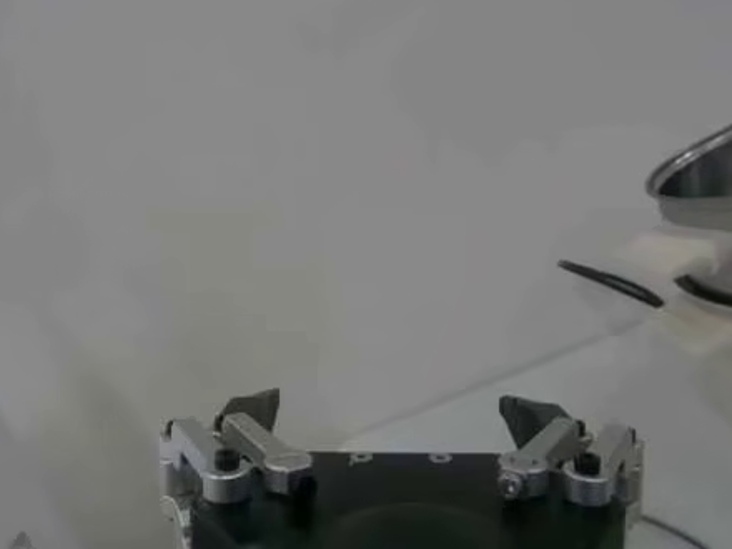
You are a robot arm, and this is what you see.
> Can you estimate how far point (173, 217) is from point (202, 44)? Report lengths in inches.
8.0
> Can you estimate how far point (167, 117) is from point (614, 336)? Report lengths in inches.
24.1
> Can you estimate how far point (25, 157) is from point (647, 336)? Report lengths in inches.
30.9
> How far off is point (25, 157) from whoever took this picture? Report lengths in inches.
25.5
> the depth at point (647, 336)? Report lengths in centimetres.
66.8
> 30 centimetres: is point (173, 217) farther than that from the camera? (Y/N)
Y.
